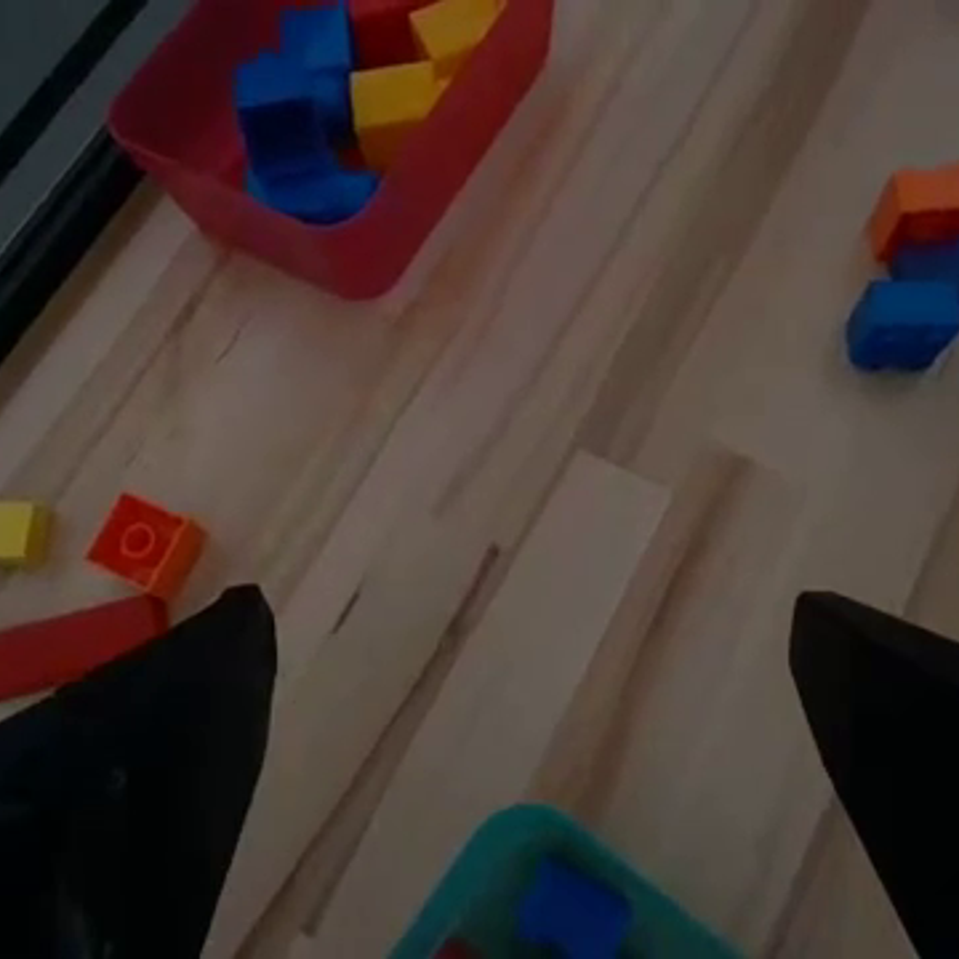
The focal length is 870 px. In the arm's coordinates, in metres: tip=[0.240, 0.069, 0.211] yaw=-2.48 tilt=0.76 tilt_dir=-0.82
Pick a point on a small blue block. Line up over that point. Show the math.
Small blue block: at (907, 318)
Spot straight below the gripper: (557, 778)
Error right in the picture ~ 0.136 m
Error up in the picture ~ 0.157 m
Picture right, in the arm's axes = (cos(yaw), sin(yaw)) = (cos(-2.48), sin(-2.48)) = (-0.789, -0.614)
Picture up, in the arm's axes = (-sin(yaw), cos(yaw)) = (0.614, -0.789)
Move = error right * picture right + error up * picture up = 0.136 * (-0.789, -0.614) + 0.157 * (0.614, -0.789) = (-0.011, -0.207) m
Goal = tip + move = (0.240, 0.069) + (-0.011, -0.207) = (0.229, -0.138) m
Distance to move = sqrt((-0.011)**2 + (-0.207)**2) = 0.207 m
Lined up already (within 0.02 m)? 0.207 >= 0.02, so no
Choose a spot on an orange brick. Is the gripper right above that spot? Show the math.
Orange brick: at (931, 203)
Spot straight below the gripper: (557, 778)
Error right in the picture ~ 0.154 m
Error up in the picture ~ 0.206 m
Picture right, in the arm's axes = (cos(yaw), sin(yaw)) = (cos(-2.48), sin(-2.48)) = (-0.789, -0.614)
Picture up, in the arm's axes = (-sin(yaw), cos(yaw)) = (0.614, -0.789)
Move = error right * picture right + error up * picture up = 0.154 * (-0.789, -0.614) + 0.206 * (0.614, -0.789) = (0.005, -0.257) m
Goal = tip + move = (0.240, 0.069) + (0.005, -0.257) = (0.245, -0.188) m
Distance to move = sqrt(0.005**2 + (-0.257)**2) = 0.257 m
Lined up (within 0.02 m)? 0.257 >= 0.02, so no
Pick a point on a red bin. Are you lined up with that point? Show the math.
Red bin: at (174, 110)
Spot straight below the gripper: (557, 778)
Error right in the picture ~ -0.153 m
Error up in the picture ~ 0.271 m
Picture right, in the arm's axes = (cos(yaw), sin(yaw)) = (cos(-2.48), sin(-2.48)) = (-0.789, -0.614)
Picture up, in the arm's axes = (-sin(yaw), cos(yaw)) = (0.614, -0.789)
Move = error right * picture right + error up * picture up = -0.153 * (-0.789, -0.614) + 0.271 * (0.614, -0.789) = (0.287, -0.120) m
Goal = tip + move = (0.240, 0.069) + (0.287, -0.120) = (0.527, -0.051) m
Distance to move = sqrt(0.287**2 + (-0.120)**2) = 0.311 m
Lined up (within 0.02 m)? 0.311 >= 0.02, so no
